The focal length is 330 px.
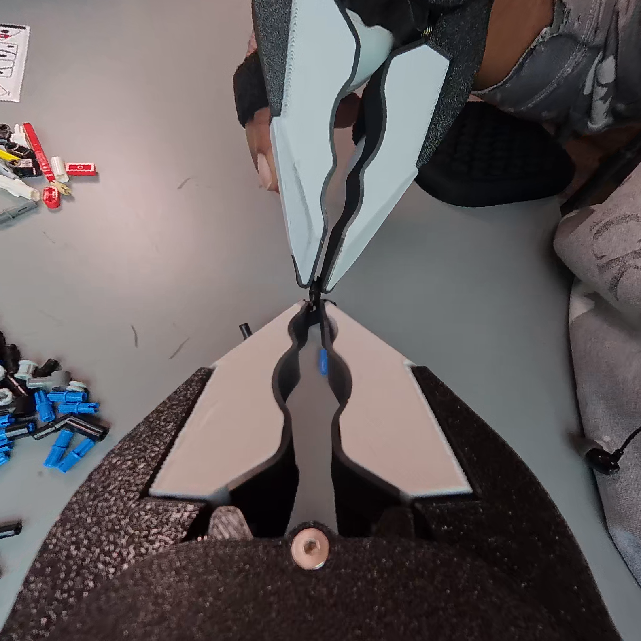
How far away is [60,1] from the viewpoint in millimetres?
323

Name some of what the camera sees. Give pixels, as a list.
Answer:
- black pin (245, 328)
- blue pin (323, 361)
- beam (314, 300)

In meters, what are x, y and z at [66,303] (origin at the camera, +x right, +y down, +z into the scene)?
(-0.140, -0.009, 0.181)

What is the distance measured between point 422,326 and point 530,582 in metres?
0.179

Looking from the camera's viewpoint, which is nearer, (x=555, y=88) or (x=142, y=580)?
(x=142, y=580)

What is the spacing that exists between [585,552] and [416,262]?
0.650ft

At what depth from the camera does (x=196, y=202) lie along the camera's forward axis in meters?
0.235

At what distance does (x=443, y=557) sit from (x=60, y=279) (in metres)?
0.225

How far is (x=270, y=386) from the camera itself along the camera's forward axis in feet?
0.291

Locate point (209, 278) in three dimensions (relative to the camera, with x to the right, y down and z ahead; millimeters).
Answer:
(-70, -26, 207)

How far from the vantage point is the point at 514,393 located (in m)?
0.207

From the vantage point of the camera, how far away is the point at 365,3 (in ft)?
0.436

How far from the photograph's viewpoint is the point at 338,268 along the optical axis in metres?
0.146

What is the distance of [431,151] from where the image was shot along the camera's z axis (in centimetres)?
14.2

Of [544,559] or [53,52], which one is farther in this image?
[53,52]

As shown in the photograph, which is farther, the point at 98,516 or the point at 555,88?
the point at 555,88

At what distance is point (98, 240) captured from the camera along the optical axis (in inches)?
8.05

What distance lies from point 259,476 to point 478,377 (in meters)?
0.183
